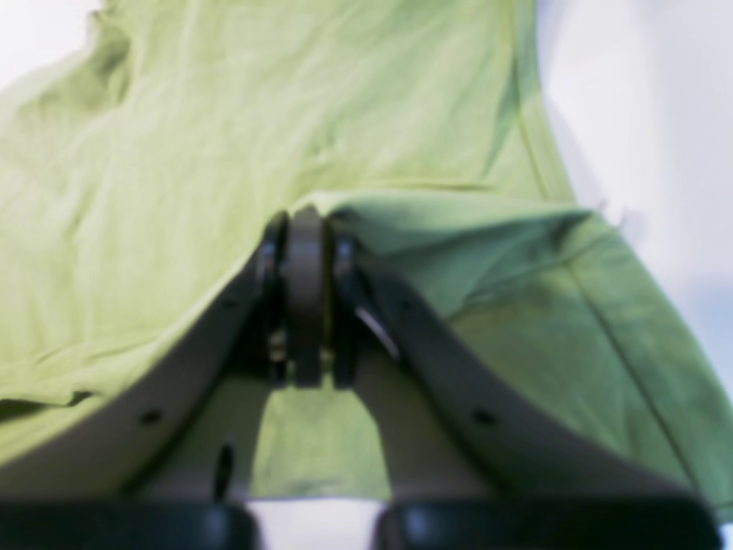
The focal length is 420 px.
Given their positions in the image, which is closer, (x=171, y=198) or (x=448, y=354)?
(x=448, y=354)

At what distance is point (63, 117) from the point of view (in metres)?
0.25

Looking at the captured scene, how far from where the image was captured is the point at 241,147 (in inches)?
8.41

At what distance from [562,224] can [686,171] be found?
0.174 feet

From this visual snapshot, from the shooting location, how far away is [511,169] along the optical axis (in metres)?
0.18

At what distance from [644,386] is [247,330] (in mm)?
136

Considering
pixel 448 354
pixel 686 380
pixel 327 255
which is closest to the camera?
pixel 448 354

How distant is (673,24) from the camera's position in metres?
0.17

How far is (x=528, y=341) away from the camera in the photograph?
0.515 feet

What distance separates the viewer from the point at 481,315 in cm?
16.0

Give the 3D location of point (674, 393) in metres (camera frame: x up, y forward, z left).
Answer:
(-0.039, 0.147, -0.099)

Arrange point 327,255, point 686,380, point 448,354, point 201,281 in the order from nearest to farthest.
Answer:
1. point 448,354
2. point 327,255
3. point 686,380
4. point 201,281

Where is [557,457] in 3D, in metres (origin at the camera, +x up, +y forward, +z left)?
(-0.023, 0.055, -0.024)

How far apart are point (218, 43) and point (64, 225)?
0.486ft

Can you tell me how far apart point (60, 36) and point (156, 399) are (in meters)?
0.32

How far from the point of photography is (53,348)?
9.52 inches

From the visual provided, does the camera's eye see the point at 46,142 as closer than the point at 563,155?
No

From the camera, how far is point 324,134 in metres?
0.20

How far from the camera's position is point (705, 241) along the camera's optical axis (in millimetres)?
161

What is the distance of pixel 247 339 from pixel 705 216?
0.17m

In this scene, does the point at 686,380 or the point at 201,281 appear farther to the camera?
the point at 201,281

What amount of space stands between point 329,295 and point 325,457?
0.352 ft

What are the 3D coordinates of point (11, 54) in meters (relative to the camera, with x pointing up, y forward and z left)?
(0.159, 0.273, 0.255)
